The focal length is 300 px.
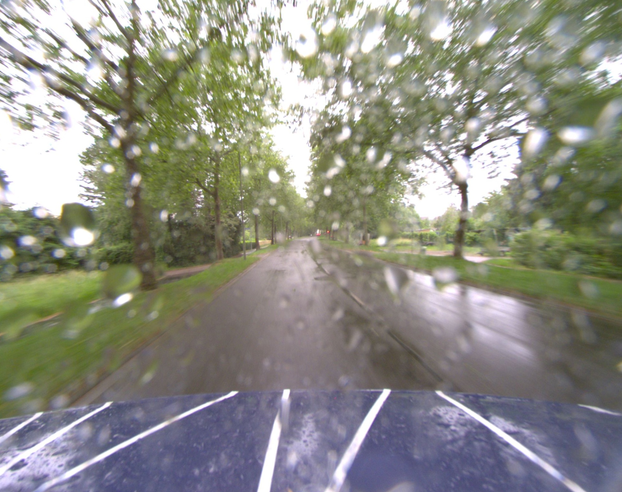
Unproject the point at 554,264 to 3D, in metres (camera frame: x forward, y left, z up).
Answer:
(18.64, -14.12, -1.08)

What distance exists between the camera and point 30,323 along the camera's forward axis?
34.1ft

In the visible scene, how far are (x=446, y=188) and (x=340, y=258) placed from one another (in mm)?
8740

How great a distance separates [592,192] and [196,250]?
31155 mm

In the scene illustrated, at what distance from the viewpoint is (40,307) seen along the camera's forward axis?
36.9 ft

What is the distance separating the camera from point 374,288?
9651 millimetres

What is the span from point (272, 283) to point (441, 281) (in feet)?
19.9

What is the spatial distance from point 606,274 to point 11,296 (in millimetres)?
27937

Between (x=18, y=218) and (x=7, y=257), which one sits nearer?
(x=7, y=257)

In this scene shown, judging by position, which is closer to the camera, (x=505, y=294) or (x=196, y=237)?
(x=505, y=294)

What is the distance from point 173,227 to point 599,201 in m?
32.4

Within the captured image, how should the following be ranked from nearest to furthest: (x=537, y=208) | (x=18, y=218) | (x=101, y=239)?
(x=18, y=218), (x=101, y=239), (x=537, y=208)

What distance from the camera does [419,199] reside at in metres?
36.9

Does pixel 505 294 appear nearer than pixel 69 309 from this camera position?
Yes

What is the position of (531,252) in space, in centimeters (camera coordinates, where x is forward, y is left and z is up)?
(2143, -1480, -41)

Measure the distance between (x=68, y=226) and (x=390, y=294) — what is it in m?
27.1

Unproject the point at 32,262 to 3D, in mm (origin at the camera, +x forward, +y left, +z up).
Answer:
(20018, 20371, -1229)

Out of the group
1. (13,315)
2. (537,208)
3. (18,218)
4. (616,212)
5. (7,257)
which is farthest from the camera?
(537,208)

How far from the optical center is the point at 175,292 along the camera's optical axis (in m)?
8.68

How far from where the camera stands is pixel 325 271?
14297 millimetres

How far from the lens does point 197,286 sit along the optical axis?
380 inches

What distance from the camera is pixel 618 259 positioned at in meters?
14.3

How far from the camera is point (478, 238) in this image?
4340cm
